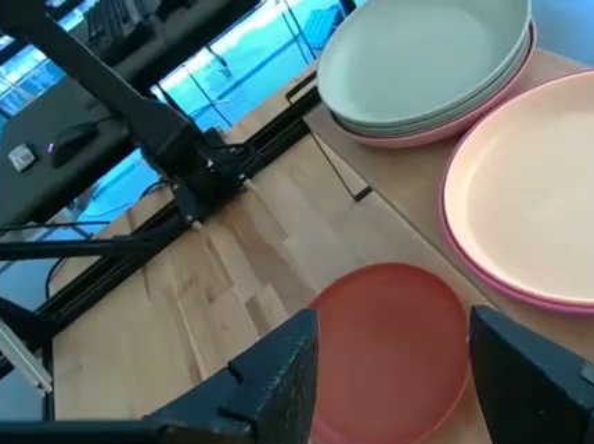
After flipping this image so top swaps with bottom, is the magenta plate at [579, 309] on the right or left?
=> right
To blur out the part of the magenta plate at [579, 309] for privacy, which half of the image can stay sharp, right or left?
=> left
After flipping this image so top swaps with bottom, is the light pink plate at [424, 139] on the right or left?
=> right
